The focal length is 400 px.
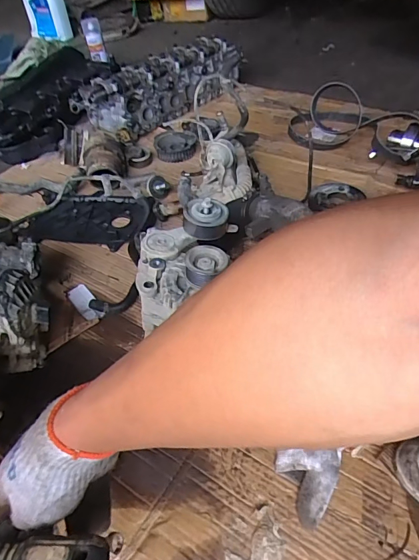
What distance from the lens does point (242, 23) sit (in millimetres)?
1711

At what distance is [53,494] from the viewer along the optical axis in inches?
10.86

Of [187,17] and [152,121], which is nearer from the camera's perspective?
[152,121]

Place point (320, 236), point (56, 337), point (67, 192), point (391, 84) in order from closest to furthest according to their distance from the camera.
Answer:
point (320, 236)
point (56, 337)
point (67, 192)
point (391, 84)

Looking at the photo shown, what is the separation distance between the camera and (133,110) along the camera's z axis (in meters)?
1.001

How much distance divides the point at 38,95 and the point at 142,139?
0.311 m

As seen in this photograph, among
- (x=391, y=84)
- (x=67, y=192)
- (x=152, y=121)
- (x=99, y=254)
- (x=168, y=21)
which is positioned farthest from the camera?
(x=168, y=21)

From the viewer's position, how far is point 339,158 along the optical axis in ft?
3.239

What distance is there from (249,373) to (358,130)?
1030 mm

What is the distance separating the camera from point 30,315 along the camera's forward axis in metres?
0.543

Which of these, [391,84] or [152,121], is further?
[391,84]

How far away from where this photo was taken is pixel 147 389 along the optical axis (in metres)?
0.199

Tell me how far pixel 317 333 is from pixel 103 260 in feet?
2.237

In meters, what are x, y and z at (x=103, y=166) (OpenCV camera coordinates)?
(-0.231, -0.249, 0.874)

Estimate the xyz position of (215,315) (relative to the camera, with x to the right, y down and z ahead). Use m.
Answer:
(0.003, 0.015, 0.167)

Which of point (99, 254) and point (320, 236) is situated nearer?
point (320, 236)

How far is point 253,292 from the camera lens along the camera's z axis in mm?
156

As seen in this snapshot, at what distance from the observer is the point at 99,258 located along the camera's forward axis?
2.564 ft

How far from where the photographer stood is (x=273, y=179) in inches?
37.05

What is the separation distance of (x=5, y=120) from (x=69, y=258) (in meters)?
0.505

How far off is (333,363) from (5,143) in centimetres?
108.0

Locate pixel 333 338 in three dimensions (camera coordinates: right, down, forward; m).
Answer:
(0.044, 0.021, 0.140)

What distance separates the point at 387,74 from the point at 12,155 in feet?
3.816
